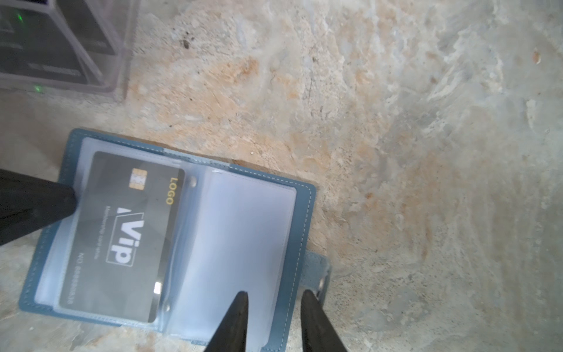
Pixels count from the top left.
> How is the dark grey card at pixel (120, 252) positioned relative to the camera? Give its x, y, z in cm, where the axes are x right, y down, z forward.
[-8.8, 3.4, 11.5]
